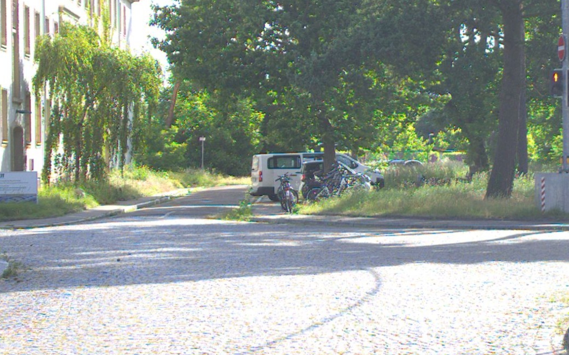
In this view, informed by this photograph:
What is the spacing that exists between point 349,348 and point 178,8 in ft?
160

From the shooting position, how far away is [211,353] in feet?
47.2

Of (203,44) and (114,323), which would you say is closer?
(114,323)

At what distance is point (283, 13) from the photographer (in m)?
60.8

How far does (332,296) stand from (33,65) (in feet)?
176

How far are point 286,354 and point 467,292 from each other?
674 centimetres

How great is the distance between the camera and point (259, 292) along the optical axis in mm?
20617

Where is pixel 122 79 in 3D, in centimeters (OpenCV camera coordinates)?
(-638, -385, 7406)

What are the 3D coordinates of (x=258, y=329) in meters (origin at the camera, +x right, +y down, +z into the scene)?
(-0.23, 1.32, 16.33)

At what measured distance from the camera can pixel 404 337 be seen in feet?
52.0

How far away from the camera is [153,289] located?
21599 millimetres

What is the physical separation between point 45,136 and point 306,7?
1688 centimetres

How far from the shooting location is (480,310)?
18.7 metres

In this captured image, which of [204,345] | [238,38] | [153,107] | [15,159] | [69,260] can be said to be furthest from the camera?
[153,107]

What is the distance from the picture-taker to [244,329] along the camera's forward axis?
53.1 feet

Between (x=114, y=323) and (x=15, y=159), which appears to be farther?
(x=15, y=159)

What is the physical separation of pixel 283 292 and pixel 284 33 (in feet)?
135

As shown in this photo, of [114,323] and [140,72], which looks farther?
[140,72]

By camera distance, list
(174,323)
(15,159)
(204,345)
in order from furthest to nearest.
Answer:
(15,159)
(174,323)
(204,345)

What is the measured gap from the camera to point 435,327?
16.8 metres

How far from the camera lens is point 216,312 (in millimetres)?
18257

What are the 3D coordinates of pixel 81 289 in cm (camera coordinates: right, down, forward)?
(-239, 131, 2210)

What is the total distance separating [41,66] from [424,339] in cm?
5934
